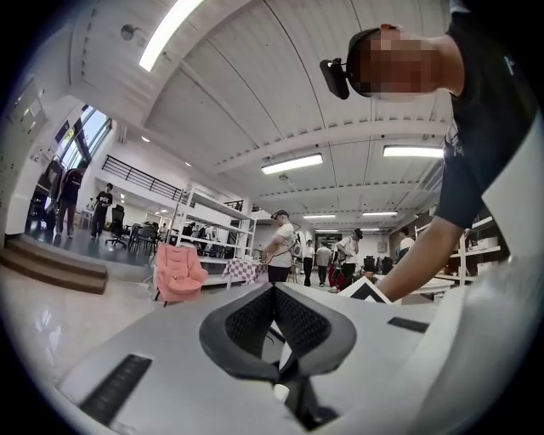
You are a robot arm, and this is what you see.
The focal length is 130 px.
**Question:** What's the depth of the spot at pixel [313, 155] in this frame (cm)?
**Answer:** Around 199.8cm.

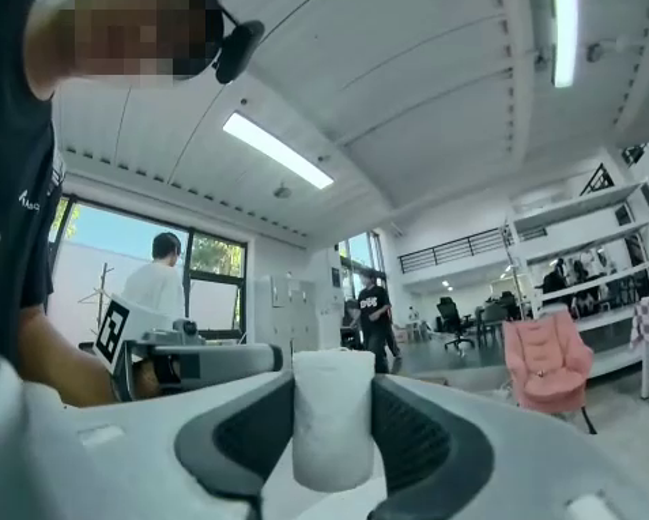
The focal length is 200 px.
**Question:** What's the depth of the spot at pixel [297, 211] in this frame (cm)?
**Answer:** Around 341.4cm.

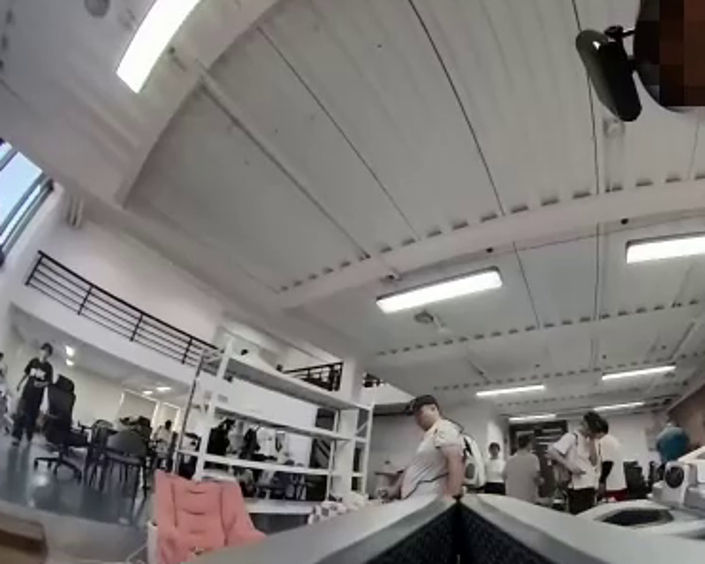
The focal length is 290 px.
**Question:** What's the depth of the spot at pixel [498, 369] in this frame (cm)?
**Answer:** Around 438.9cm.

